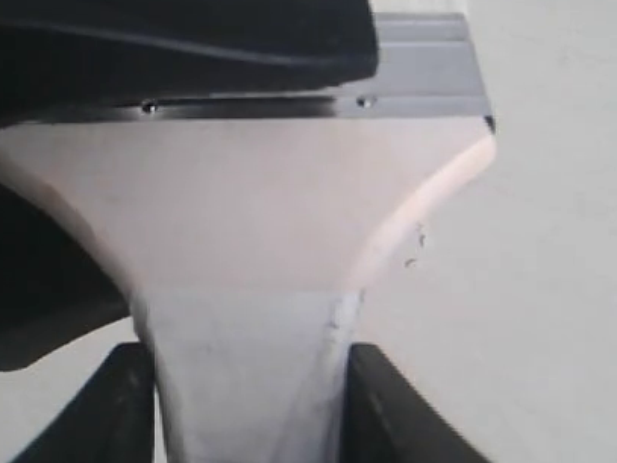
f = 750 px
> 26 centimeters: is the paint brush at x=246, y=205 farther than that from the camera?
Nope
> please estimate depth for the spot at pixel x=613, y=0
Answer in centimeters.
I'd estimate 28.5 centimeters.
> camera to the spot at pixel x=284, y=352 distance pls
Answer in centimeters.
Somewhere near 10.1 centimeters.
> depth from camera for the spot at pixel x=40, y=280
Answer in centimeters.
It's about 14.2 centimeters away.
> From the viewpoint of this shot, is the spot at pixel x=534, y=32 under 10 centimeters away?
Nope
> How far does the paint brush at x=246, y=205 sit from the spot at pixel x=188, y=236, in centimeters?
~0.9 centimeters
